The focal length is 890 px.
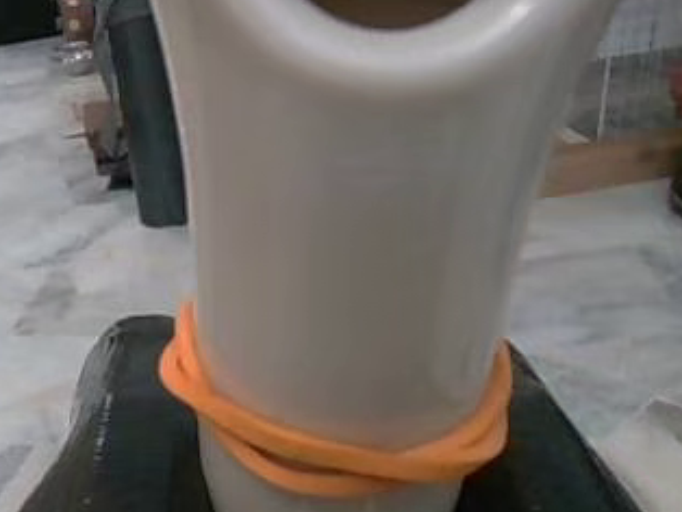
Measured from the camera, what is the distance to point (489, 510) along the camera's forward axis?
74 millimetres

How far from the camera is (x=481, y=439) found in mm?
65

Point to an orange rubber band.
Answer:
(331, 452)

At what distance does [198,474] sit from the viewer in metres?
0.068

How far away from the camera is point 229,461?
0.063m

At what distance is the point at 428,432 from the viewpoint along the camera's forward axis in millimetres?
61

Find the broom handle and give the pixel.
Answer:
(352, 213)

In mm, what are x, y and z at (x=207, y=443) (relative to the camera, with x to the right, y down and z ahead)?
(-10, 14, 65)

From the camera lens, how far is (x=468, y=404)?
6.4 cm

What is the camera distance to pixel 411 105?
7.2 cm

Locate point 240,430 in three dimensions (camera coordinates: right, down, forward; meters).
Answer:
(-0.007, 0.012, 0.060)

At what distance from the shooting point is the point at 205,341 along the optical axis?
0.211 ft
